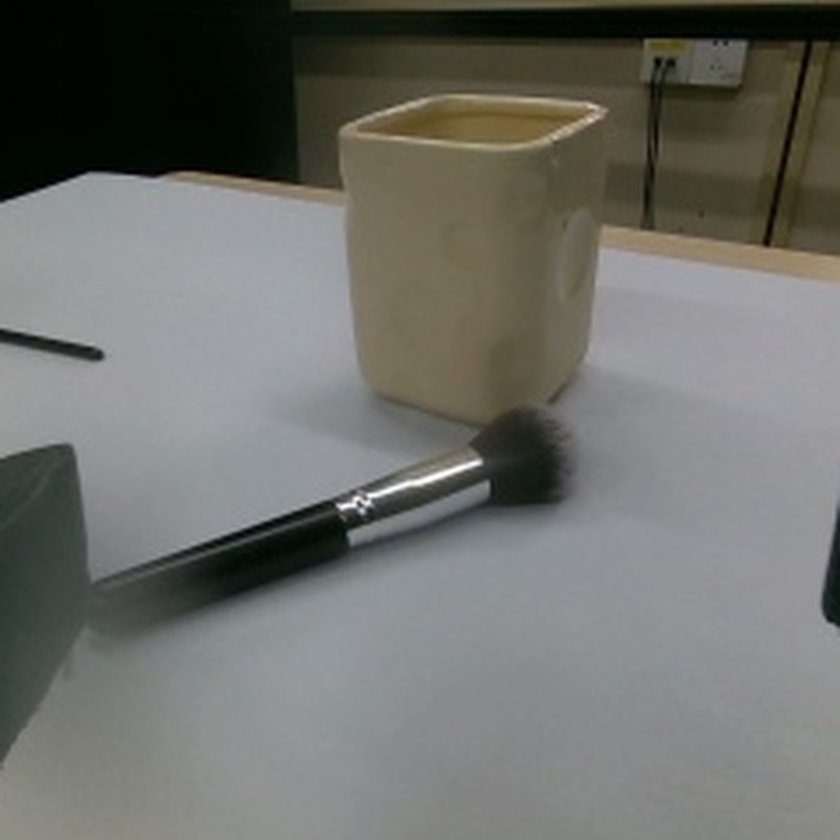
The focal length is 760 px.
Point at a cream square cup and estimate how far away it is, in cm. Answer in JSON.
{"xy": [474, 169], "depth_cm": 24.1}
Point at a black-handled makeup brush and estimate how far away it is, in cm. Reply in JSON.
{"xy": [512, 467], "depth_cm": 24.9}
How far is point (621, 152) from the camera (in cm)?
144.0
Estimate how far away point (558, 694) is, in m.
0.19
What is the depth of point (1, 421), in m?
0.33
